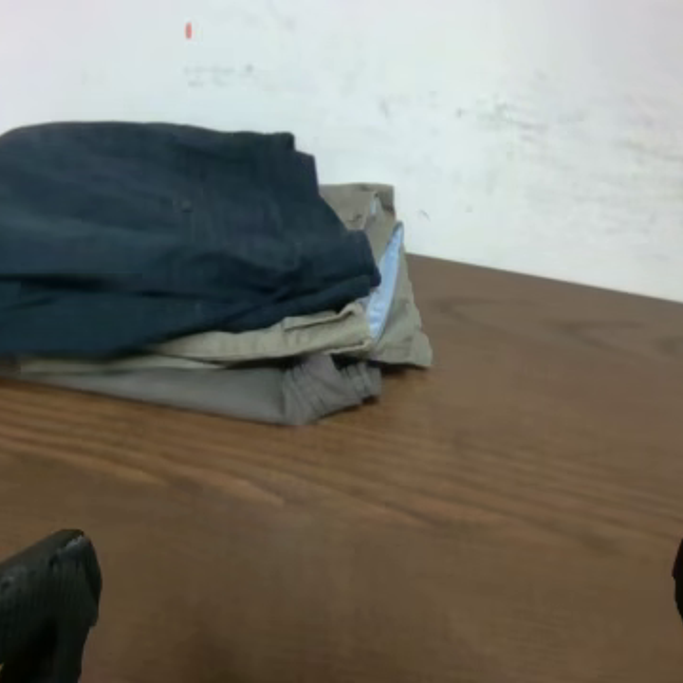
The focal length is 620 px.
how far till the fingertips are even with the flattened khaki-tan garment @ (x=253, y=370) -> 0.253 meters
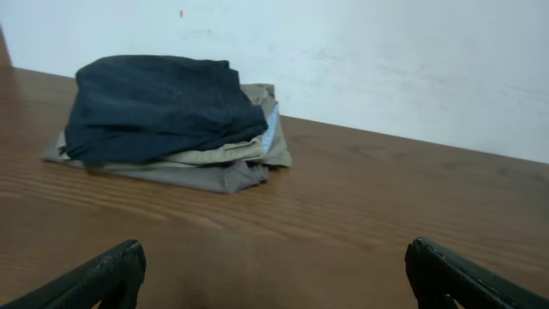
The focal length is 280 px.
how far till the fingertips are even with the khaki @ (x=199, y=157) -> 0.251 meters
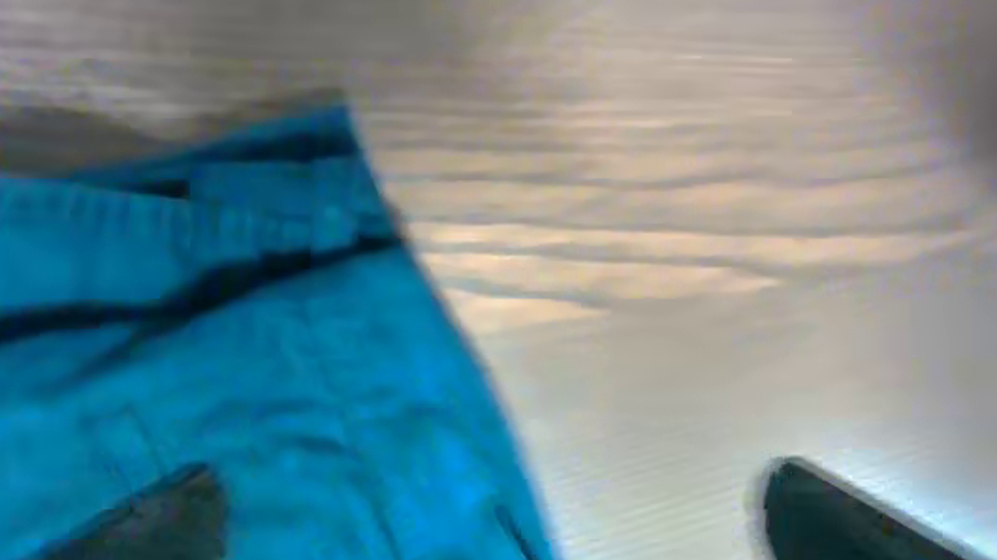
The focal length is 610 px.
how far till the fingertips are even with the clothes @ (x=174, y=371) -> 0.094 meters
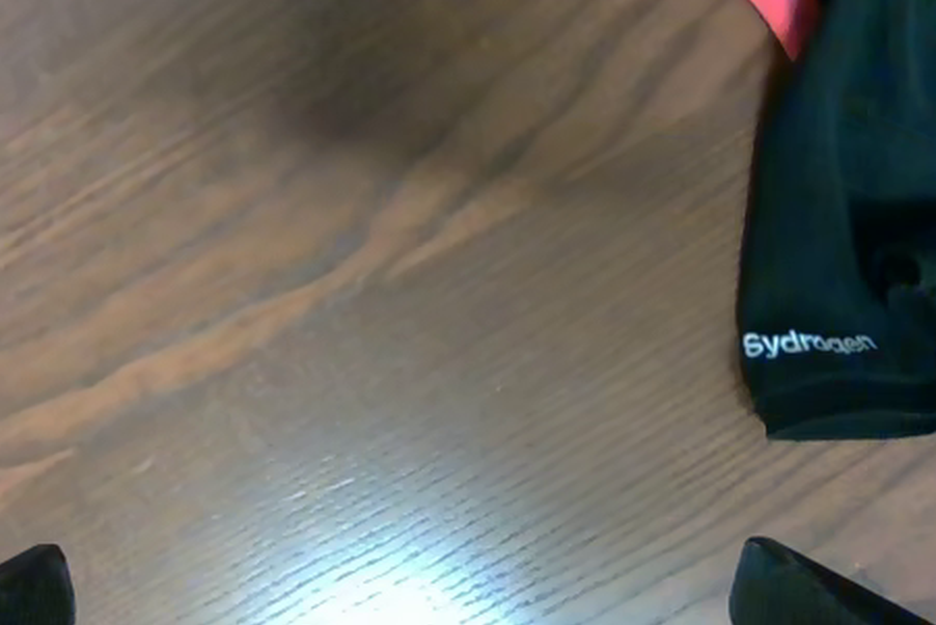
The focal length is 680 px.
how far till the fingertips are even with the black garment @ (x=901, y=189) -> 0.170 meters
